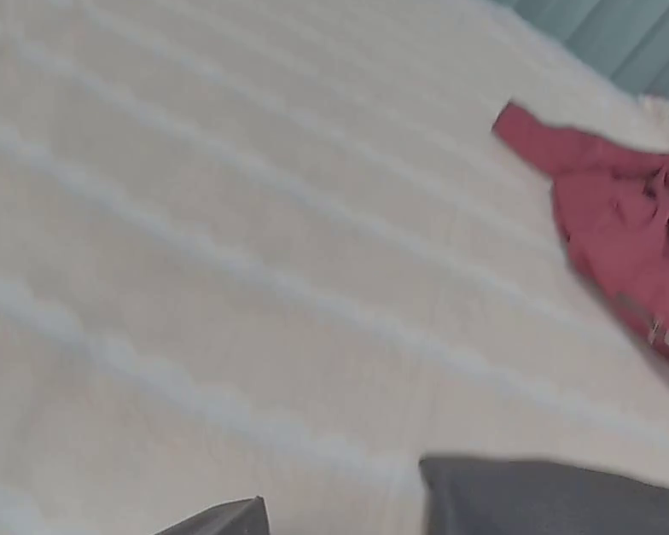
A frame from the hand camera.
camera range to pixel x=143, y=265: 8.9 inches
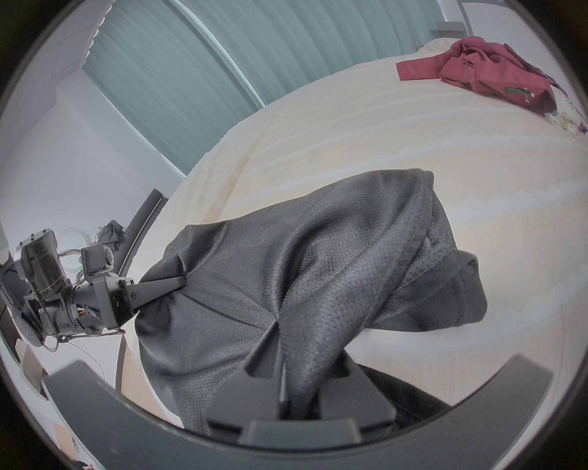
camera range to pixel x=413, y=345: 2.2 inches
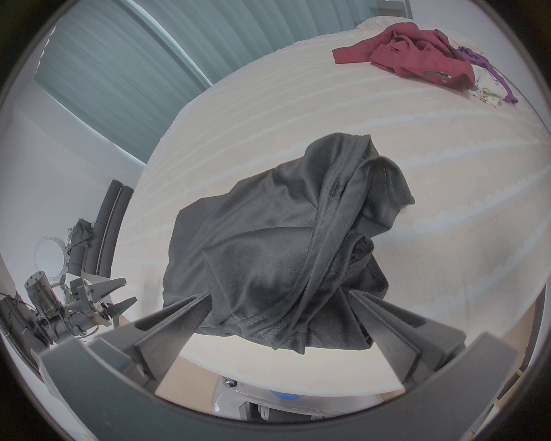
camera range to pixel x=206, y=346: 5.8 inches
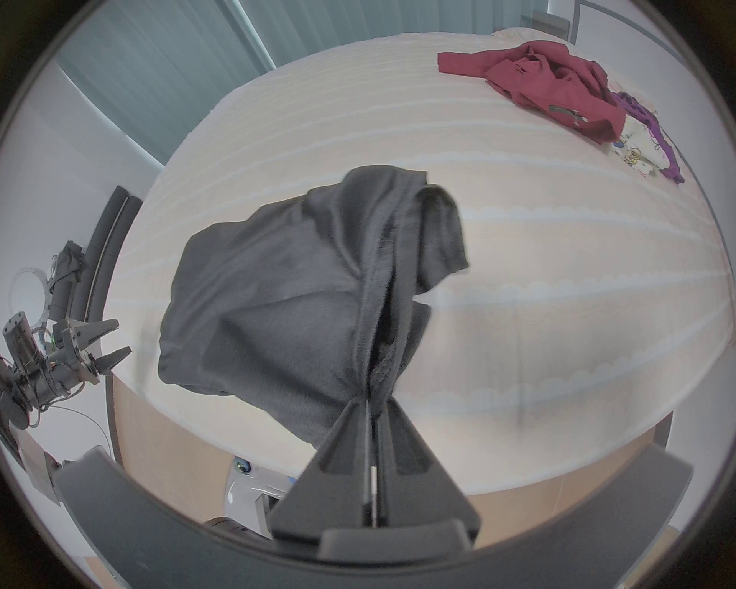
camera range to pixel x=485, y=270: 5.6 inches
